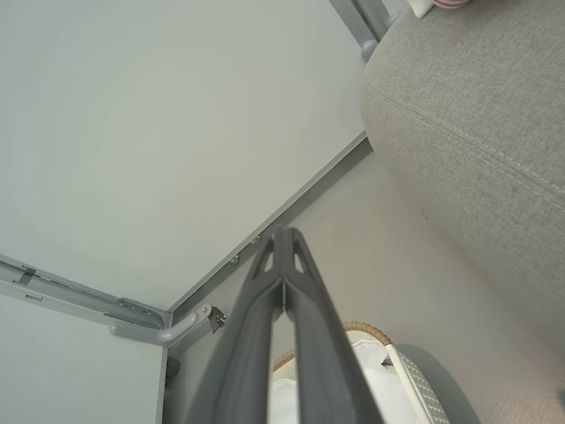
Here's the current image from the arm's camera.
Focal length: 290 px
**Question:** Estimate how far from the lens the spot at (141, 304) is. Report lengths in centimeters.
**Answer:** About 96.7 cm.

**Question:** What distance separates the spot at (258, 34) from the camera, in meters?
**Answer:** About 0.585 m.

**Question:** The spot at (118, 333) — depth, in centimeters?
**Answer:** About 80.0 cm.

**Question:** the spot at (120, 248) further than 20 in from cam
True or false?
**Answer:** True.

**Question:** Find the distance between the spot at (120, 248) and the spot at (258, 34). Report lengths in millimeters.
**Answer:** About 662 mm.

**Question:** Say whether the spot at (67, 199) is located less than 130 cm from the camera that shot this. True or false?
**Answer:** True.

